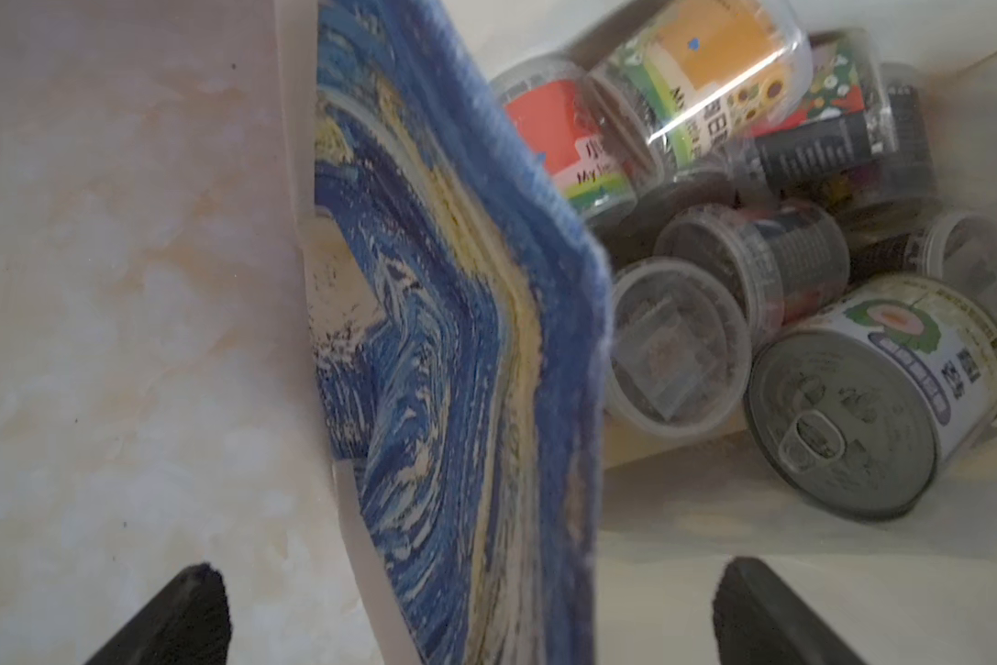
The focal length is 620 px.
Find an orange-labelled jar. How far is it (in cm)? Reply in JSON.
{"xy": [701, 51], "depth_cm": 22.7}
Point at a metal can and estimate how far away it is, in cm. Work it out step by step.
Pixel: (879, 393)
Endpoints: (786, 481), (966, 292)
Span in pixels = √((966 - 786)² + (481 - 292)²) = 261 px
Real span ≈ 10.9 cm
Distance from the camera = focal length × real span / span in pixels = 620 × 10.9 / 261 = 25.9 cm
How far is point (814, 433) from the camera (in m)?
0.255
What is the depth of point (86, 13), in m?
0.353
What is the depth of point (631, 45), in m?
0.235
